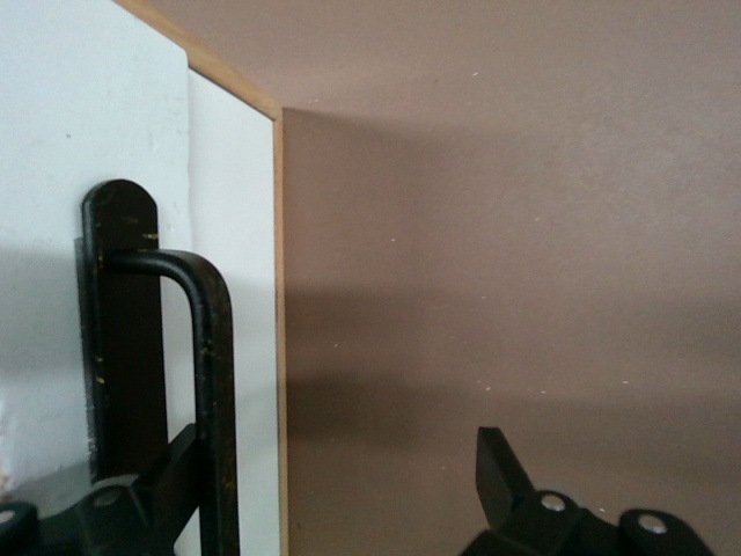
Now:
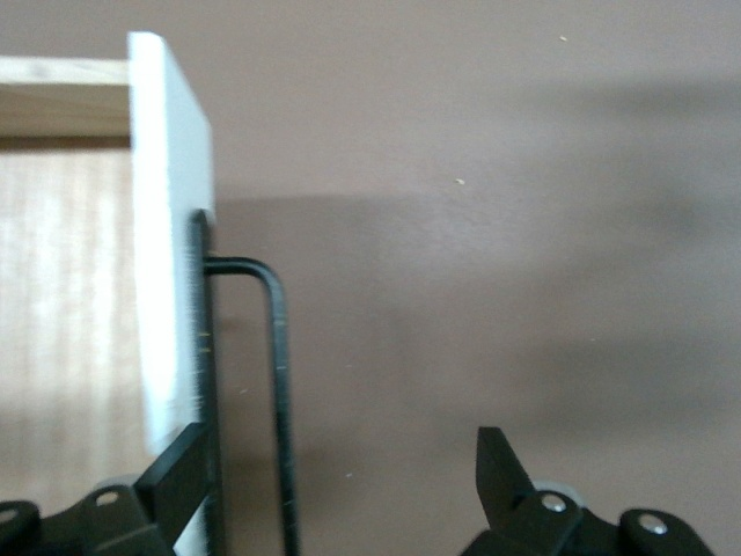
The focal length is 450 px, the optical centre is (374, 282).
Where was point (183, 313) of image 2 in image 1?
moved
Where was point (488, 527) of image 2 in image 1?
on the gripper
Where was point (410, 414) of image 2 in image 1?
[700, 459]
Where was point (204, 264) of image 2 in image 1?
moved
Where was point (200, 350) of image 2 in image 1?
moved
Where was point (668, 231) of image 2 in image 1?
out of view
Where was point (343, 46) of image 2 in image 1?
out of view
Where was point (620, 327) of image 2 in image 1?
out of view
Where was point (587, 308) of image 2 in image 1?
out of view
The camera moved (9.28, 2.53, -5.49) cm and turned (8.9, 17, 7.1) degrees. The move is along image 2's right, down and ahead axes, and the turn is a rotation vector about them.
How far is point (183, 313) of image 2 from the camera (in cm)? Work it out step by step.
In image 1: it moved, so can't triangulate
Depth ~ 15.4 cm
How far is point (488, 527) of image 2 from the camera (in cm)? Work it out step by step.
In image 1: it moves with the camera, so can't triangulate
Depth ~ 33.8 cm
